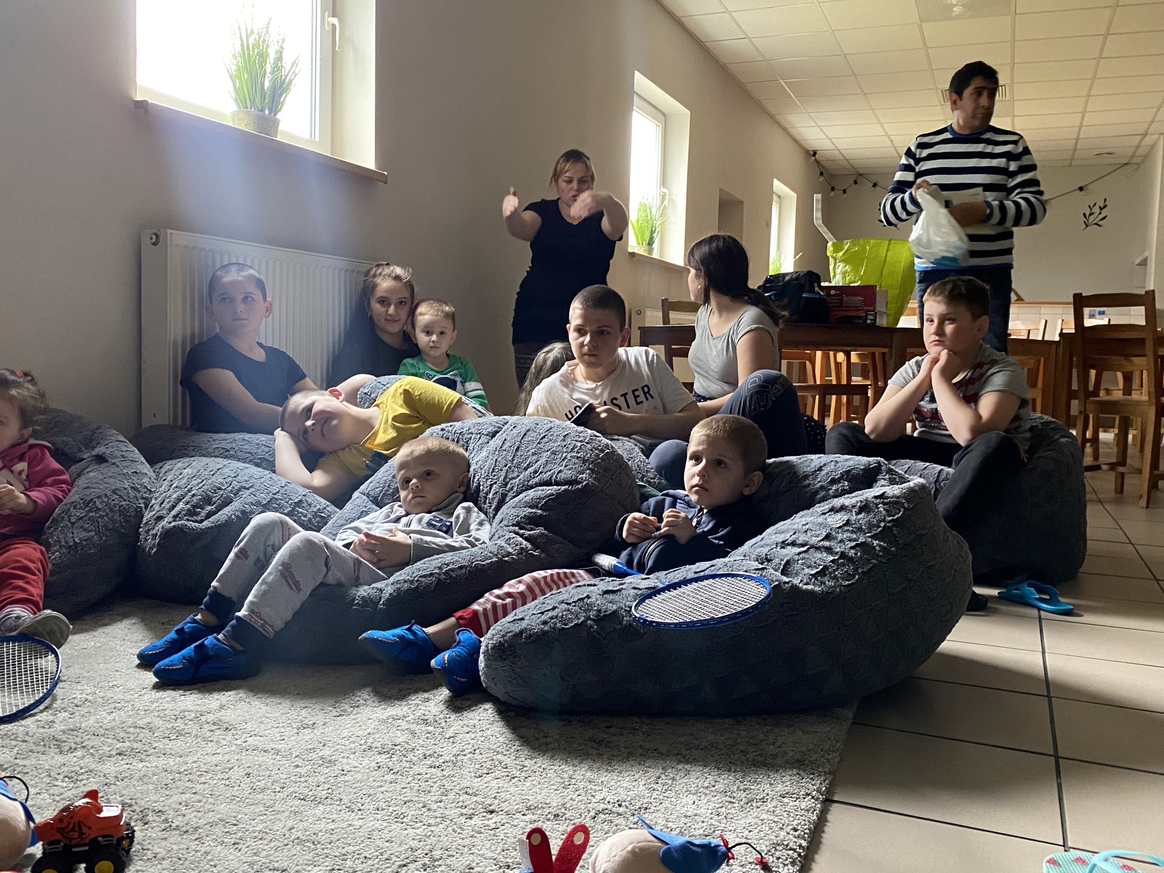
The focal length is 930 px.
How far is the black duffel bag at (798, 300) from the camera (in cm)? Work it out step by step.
Edges: (758, 288), (821, 288)
True size parallel to the image plane ≈ 23.3 cm
Size in the image = 821 - 758 = 63 px
Distance from the camera = focal length × true size / size in the image = 930 × 23.3 / 63 = 344.0 cm
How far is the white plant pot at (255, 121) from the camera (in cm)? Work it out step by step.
Edges: (231, 114), (278, 128)
True size parallel to the image plane ≈ 14.8 cm
Size in the image = √((278 - 231)² + (128 - 114)²) = 49 px
Distance from the camera = focal length × true size / size in the image = 930 × 14.8 / 49 = 280.9 cm
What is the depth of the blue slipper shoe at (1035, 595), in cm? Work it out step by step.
Edges: (1000, 591), (1072, 612)
True size parallel to the image plane ≈ 17.6 cm
Size in the image = √((1072 - 1000)² + (612 - 591)²) = 75 px
Distance from the camera = focal length × true size / size in the image = 930 × 17.6 / 75 = 218.2 cm
